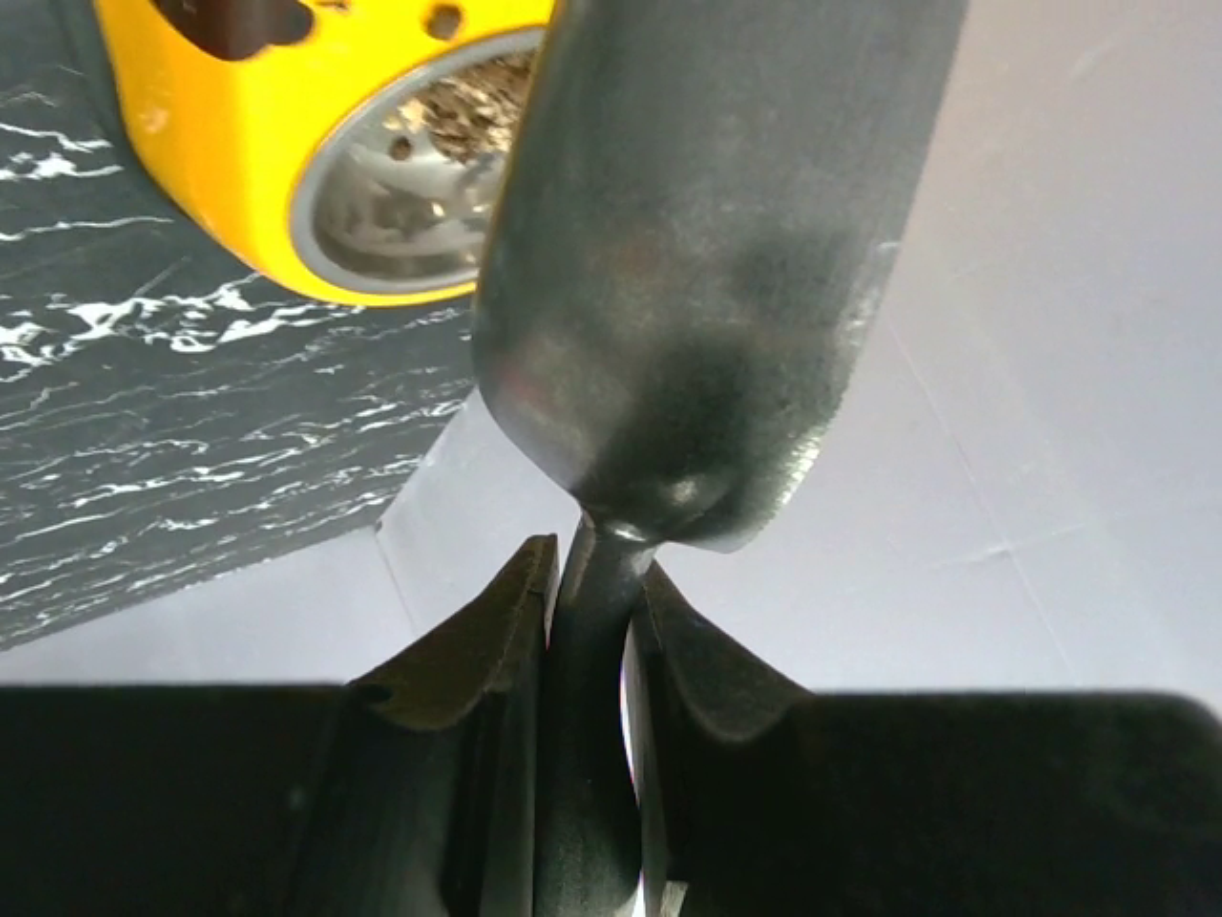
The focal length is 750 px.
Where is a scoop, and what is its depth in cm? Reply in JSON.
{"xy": [718, 157], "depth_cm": 8.3}
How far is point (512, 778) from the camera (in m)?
0.065
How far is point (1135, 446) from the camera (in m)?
0.238
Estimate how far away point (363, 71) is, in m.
0.176
